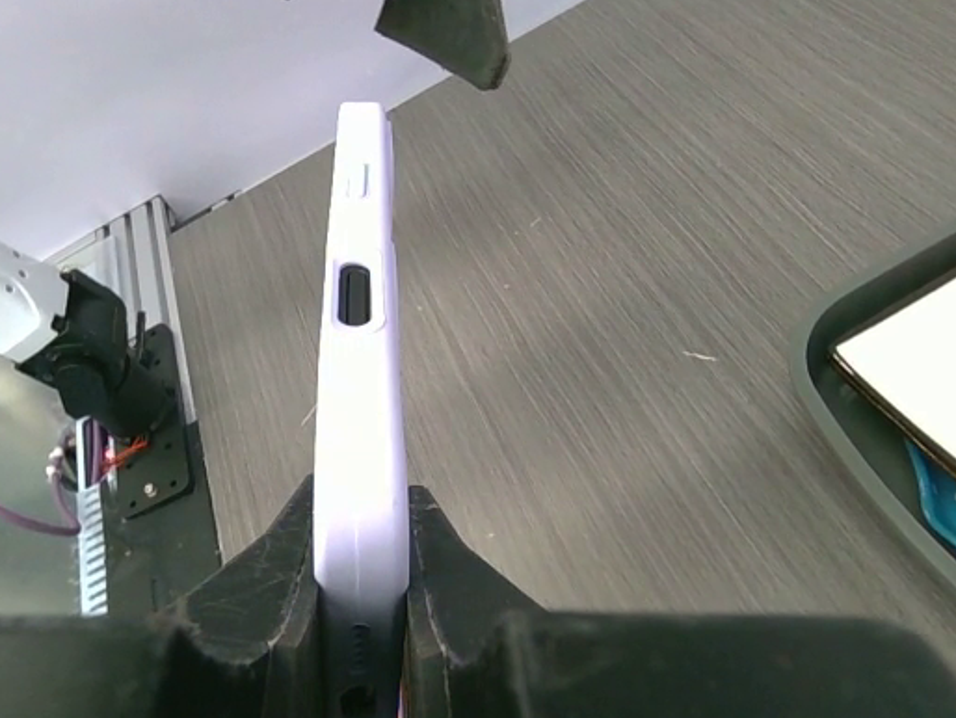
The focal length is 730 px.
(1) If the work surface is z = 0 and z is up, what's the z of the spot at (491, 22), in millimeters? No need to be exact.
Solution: 293 millimeters
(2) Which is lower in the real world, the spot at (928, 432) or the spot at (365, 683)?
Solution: The spot at (928, 432)
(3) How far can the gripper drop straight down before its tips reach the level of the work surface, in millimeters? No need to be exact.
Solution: 320 millimeters
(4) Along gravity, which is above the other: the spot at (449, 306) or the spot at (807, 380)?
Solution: The spot at (807, 380)
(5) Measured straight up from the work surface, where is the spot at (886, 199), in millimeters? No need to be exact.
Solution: 0 millimeters
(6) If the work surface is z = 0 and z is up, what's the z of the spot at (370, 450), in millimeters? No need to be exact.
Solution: 368 millimeters
